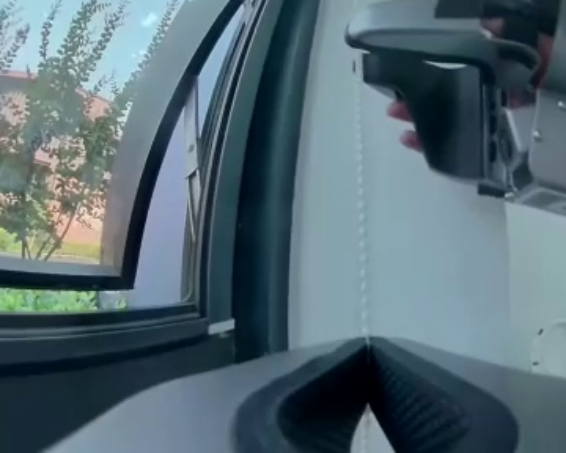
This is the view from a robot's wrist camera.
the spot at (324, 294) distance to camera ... 0.25 m
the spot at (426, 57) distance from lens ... 0.10 m
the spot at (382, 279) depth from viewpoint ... 0.21 m
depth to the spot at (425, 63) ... 0.11 m
